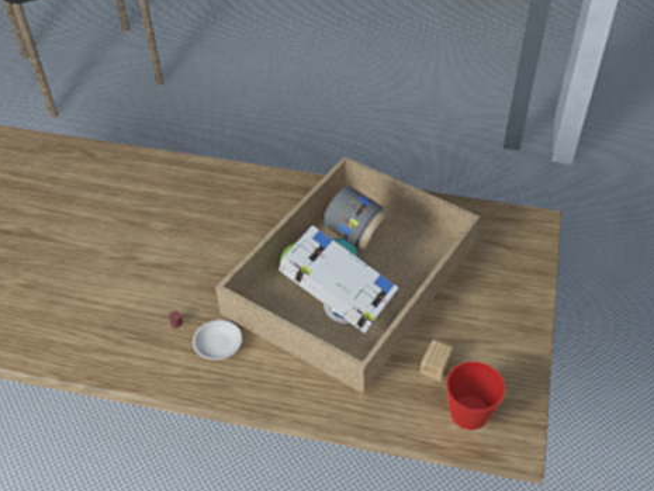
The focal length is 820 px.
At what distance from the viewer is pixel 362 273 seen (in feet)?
4.604

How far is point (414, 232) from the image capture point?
1.584 metres

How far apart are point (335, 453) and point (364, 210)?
776 millimetres

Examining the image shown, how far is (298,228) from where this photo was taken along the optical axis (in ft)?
5.145

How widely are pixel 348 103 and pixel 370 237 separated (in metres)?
1.521

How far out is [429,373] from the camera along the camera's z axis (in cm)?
135.8

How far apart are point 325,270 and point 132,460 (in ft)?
2.885

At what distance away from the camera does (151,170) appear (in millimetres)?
1717

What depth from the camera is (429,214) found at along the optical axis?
1.576 m

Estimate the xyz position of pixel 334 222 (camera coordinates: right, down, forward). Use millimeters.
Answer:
(13, -40, 1458)

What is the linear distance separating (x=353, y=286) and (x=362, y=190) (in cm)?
31.8

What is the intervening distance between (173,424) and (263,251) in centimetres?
74.9

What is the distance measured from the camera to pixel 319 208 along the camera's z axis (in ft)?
5.289

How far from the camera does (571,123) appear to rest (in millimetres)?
2532

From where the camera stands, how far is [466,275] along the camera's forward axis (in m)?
1.514

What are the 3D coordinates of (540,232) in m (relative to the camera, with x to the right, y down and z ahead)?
(0.416, -0.025, 1.583)

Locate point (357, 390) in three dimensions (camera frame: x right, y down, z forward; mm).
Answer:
(51, 239, 1349)
